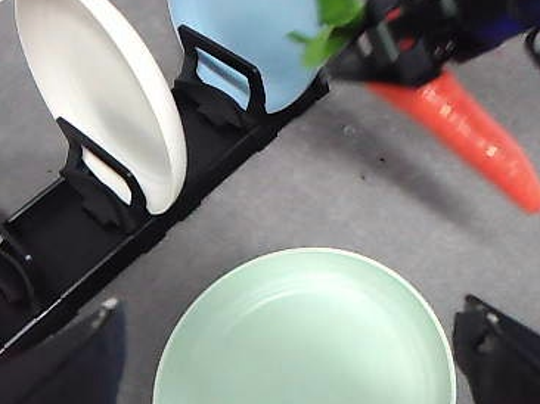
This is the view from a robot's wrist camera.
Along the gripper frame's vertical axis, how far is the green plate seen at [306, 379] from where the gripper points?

21.9 centimetres down

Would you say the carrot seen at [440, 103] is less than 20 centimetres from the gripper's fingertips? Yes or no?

No

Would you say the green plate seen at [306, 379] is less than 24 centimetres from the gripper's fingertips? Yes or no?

No

